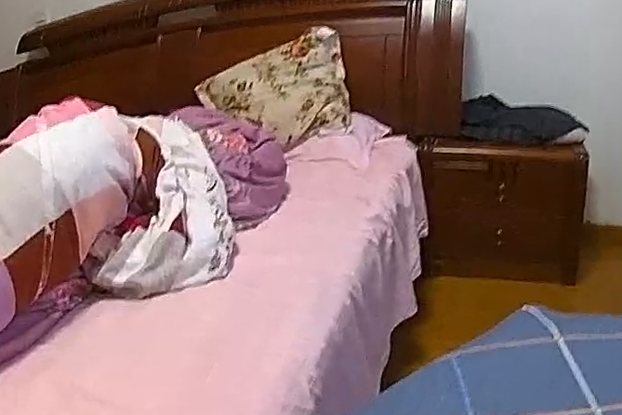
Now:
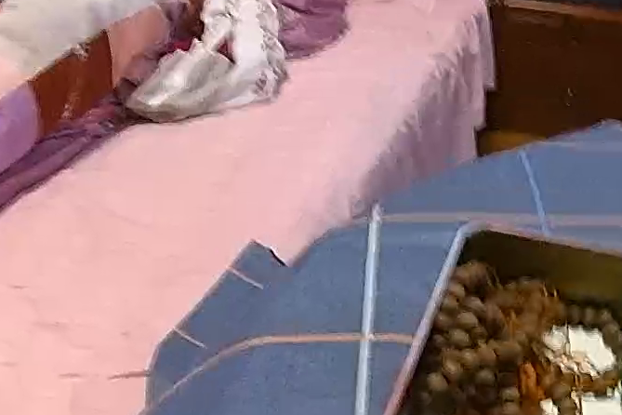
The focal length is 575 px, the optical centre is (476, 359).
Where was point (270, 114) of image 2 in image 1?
[225, 293]
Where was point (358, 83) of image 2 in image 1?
[303, 255]
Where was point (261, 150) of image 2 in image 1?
[222, 332]
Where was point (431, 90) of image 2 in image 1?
[371, 257]
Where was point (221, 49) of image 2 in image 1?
[177, 226]
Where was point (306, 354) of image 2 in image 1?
out of view
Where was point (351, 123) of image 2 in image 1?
[301, 300]
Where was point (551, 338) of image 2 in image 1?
out of view
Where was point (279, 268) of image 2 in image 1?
out of view
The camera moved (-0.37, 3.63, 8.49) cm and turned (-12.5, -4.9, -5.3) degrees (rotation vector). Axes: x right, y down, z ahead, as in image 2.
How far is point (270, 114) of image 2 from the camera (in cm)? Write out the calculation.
In image 1: (225, 293)
Lens distortion: too large to triangulate
Estimated depth: about 76.1 cm
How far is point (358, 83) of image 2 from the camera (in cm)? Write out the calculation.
In image 1: (303, 255)
Lens distortion: too large to triangulate
Estimated depth: about 87.2 cm
